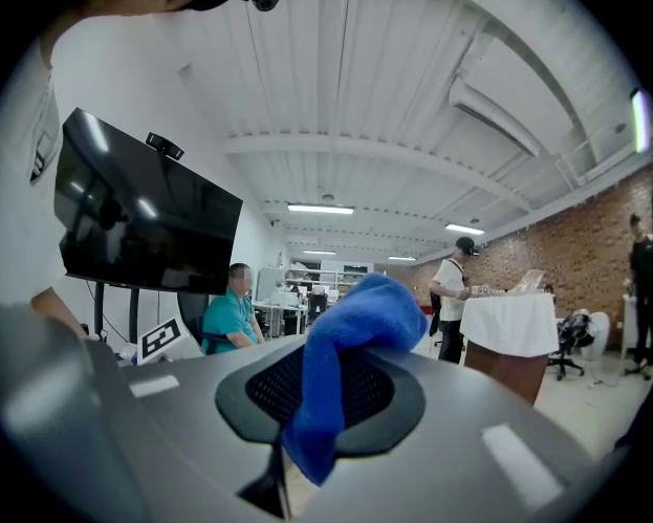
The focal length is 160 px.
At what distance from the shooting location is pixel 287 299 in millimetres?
2814

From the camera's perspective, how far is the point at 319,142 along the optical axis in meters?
1.684

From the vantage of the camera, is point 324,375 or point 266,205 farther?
point 266,205

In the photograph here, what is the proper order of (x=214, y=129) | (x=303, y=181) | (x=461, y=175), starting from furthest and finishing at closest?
1. (x=303, y=181)
2. (x=461, y=175)
3. (x=214, y=129)

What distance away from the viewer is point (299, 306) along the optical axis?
9.221 feet

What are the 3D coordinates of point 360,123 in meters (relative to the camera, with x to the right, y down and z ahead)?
(0.390, -1.590, 1.454)

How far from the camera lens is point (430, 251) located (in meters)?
4.816

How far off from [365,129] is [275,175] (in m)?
1.639

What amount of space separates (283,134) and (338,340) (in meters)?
2.335

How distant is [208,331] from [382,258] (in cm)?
485.5

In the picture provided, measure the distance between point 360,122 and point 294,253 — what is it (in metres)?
3.823

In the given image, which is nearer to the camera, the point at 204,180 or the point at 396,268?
the point at 204,180

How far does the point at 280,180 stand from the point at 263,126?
1.121 metres

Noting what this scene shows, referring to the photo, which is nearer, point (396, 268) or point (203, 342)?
point (203, 342)

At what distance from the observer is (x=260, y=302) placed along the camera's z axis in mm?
2951

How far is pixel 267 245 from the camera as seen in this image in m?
3.941

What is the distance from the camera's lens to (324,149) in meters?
1.714

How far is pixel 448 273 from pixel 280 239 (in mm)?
4095

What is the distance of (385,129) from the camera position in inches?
58.50

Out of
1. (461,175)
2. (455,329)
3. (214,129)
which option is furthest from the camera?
(461,175)

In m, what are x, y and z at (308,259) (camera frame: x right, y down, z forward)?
(-0.546, -0.065, 4.814)

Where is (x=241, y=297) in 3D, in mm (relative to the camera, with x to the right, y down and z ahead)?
(-726, 307, 1242)

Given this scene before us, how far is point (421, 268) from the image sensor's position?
5.081 m
